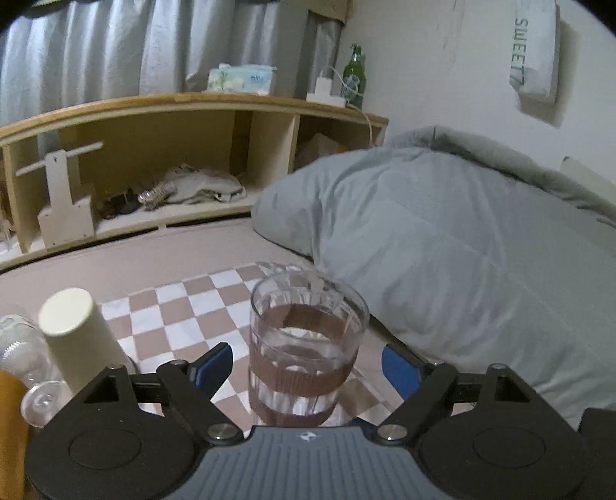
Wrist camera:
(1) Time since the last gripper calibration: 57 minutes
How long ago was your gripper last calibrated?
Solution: My gripper was last calibrated 57 minutes ago.
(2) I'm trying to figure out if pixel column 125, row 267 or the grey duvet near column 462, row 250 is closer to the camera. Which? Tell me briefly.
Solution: The grey duvet near column 462, row 250, it seems.
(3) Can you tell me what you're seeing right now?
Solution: I see a clear glass between the dark fingers of a gripper, above a brown and white checkered surface, with a large grey padded fabric item and a wooden shelf behind it.
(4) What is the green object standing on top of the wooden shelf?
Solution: A green bottle
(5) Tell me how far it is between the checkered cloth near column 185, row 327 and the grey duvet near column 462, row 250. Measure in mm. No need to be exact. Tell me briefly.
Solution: Approximately 391 mm.
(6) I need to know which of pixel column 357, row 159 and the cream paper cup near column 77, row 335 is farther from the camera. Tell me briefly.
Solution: Pixel column 357, row 159 sits farther back.
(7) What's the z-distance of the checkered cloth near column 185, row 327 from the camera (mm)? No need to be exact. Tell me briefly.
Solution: About 312 mm from the camera.
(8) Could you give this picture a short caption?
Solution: A robot gripper lines up with a clear glass in a cluttered room.
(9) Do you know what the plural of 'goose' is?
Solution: Geese
